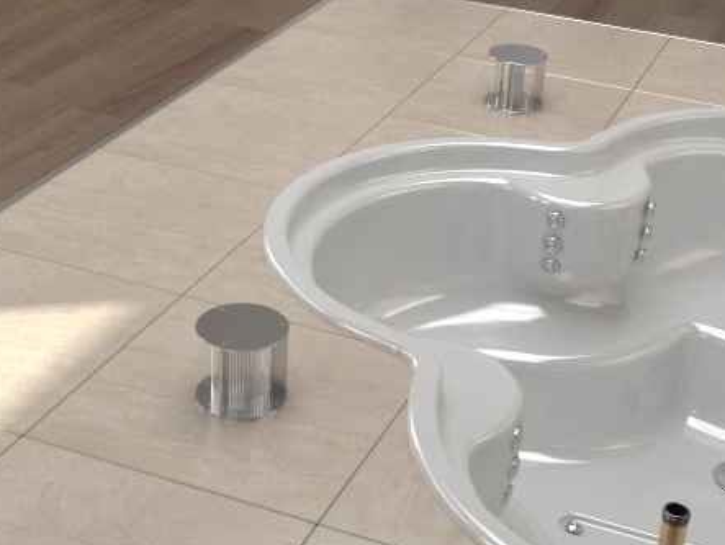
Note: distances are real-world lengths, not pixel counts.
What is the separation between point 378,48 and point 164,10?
0.66 metres

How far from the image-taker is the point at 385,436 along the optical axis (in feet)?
7.62

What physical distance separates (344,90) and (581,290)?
79cm

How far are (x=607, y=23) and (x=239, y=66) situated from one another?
1.16 m

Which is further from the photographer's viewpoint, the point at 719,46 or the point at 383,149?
the point at 719,46

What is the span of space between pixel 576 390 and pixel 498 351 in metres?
0.20

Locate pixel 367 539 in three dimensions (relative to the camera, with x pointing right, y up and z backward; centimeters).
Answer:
(1, -38, -210)

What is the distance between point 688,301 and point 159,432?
1709mm

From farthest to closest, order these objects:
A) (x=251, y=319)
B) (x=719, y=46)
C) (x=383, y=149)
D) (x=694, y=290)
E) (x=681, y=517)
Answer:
1. (x=719, y=46)
2. (x=694, y=290)
3. (x=383, y=149)
4. (x=251, y=319)
5. (x=681, y=517)

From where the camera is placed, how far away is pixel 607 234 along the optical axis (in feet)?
10.8

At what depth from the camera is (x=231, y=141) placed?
334cm

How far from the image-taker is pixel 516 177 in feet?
11.0

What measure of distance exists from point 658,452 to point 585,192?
65 centimetres

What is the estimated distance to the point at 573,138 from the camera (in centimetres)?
345

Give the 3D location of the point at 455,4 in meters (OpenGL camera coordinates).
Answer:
(0.28, 0.81, -4.35)

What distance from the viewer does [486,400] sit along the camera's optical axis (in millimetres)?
2516

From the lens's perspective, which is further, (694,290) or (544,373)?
(694,290)

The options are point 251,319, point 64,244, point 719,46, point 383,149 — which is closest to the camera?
point 251,319

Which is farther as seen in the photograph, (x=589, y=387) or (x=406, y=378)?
(x=589, y=387)

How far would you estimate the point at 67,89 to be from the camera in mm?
3573

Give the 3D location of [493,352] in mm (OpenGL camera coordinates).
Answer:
(300, -183, -3337)

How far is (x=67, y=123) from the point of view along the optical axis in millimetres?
3383

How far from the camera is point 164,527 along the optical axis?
2.10 m
